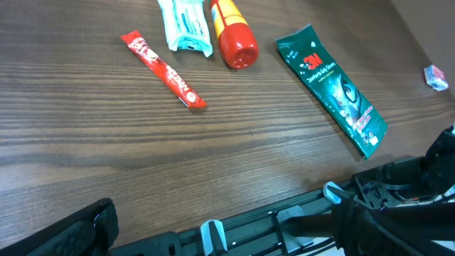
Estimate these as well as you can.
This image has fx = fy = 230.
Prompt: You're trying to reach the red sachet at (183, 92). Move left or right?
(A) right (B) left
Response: (B) left

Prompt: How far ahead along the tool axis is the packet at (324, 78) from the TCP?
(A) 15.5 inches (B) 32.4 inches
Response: (A) 15.5 inches

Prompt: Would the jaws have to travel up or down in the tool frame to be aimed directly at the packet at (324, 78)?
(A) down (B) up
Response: (A) down

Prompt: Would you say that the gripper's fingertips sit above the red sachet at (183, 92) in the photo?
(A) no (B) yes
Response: (A) no

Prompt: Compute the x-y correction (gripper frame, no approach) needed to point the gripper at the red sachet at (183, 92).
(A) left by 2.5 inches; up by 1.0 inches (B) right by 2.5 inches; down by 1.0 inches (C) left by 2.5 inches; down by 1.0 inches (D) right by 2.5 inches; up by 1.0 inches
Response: (C) left by 2.5 inches; down by 1.0 inches

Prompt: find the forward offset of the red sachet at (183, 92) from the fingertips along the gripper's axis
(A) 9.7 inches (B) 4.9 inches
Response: (A) 9.7 inches

